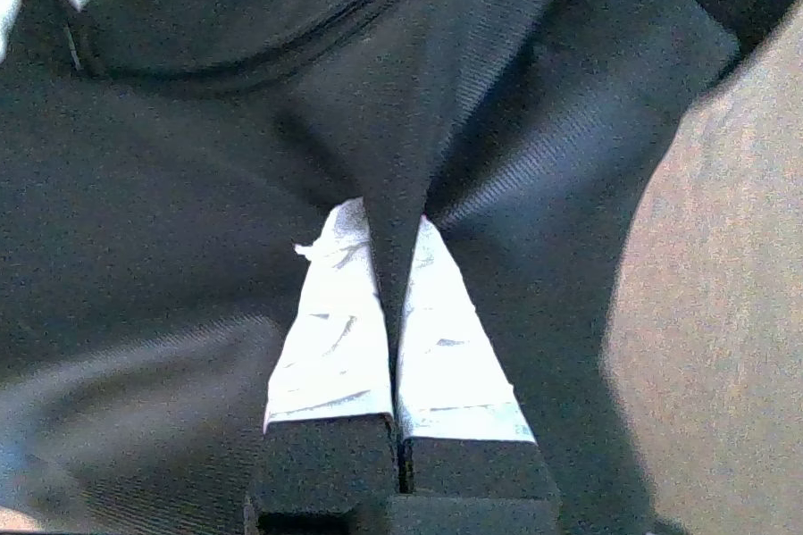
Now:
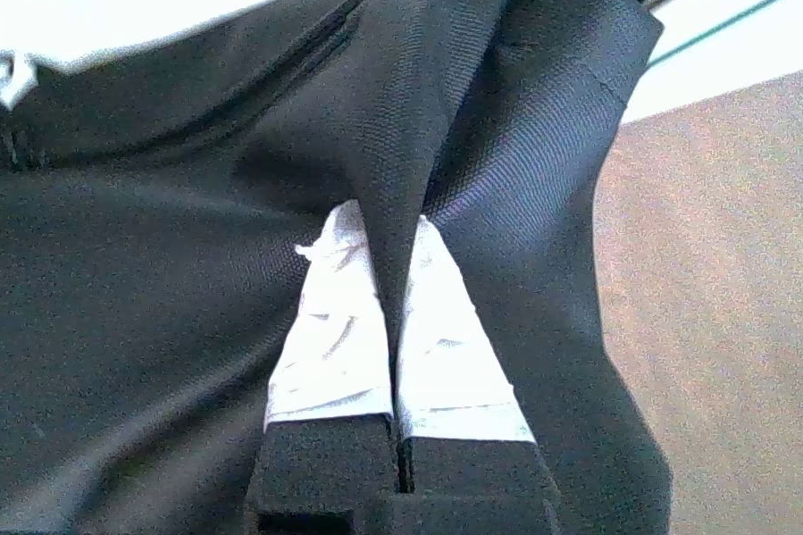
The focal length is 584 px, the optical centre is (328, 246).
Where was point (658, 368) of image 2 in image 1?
[763, 260]
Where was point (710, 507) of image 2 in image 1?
[772, 418]
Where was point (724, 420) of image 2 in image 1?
out of view
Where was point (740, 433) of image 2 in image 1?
out of view
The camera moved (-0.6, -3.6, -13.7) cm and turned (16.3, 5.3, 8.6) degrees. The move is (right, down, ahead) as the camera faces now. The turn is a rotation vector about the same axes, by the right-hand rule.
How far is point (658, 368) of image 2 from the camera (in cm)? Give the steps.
In image 1: (763, 260)
Lens distortion: small
With the camera's turn undone = (763, 260) rotated by (-16.3, -5.3, -8.6) degrees = (706, 364)
Shift in x = 706 - 658 = 48 px
Pixels from centre = 706 - 328 = 378 px
Depth = (focal length * move right - pixels from centre * move ahead) / shift = (584 * (-0.6) - 378 * (-13.7)) / 48 = (-350.4 - (-5178.6)) / 48 = 4828.2 / 48 = 100.6 cm
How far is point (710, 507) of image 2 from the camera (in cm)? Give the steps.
In image 1: (772, 418)
Lens distortion: small
With the camera's turn undone = (772, 418) rotated by (-16.3, -5.3, -8.6) degrees = (769, 528)
Shift in x = 769 - 710 = 59 px
Pixels from centre = 769 - 328 = 441 px
Depth = (focal length * move right - pixels from centre * move ahead) / shift = (584 * (-0.6) - 441 * (-13.7)) / 59 = (-350.4 - (-6041.7)) / 59 = 5691.3 / 59 = 96.5 cm
